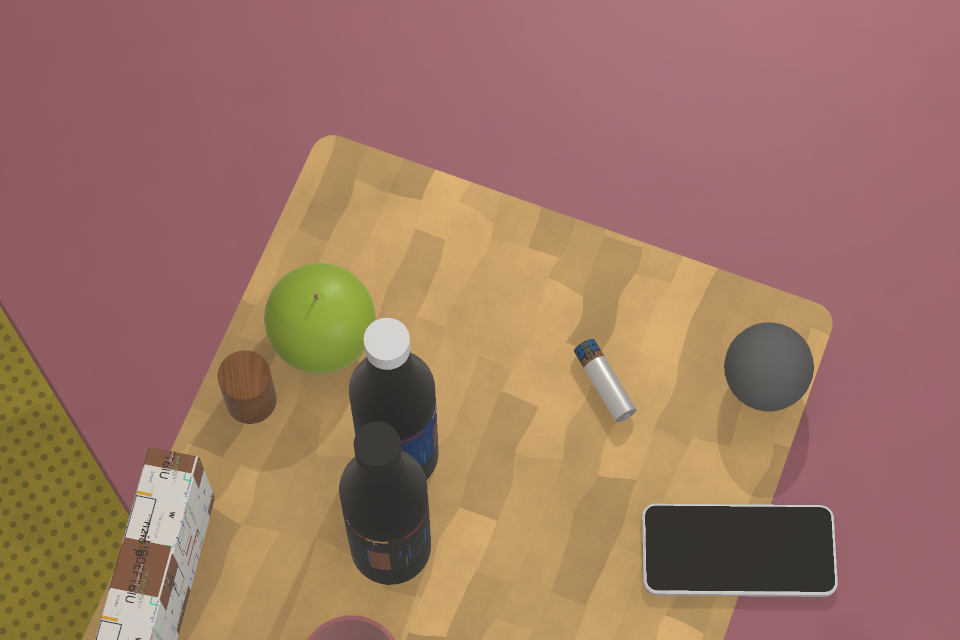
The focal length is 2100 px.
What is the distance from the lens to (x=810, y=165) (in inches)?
65.87

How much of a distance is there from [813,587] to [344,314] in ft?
1.30

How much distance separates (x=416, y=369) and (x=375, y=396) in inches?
1.31

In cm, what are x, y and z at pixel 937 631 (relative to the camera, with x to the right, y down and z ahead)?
(33.4, 22.7, 152.9)

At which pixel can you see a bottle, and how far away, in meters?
[385,507], 1.395 meters

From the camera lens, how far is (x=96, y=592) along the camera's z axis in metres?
2.48

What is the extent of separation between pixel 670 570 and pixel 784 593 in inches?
3.33

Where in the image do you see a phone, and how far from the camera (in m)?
(739, 550), 1.543 m

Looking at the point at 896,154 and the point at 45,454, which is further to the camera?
the point at 45,454

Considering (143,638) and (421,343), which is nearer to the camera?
(143,638)

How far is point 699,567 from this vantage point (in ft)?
5.05

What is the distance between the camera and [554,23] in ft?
5.65

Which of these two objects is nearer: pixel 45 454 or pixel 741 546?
pixel 741 546

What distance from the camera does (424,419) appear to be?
1452mm

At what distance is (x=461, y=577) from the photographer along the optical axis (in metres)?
1.54

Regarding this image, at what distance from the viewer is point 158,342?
1614 millimetres

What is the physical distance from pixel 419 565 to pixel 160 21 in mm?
515

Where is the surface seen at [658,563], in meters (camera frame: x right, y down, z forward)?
(0.131, 0.179, 1.539)

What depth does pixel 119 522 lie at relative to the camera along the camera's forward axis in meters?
2.51
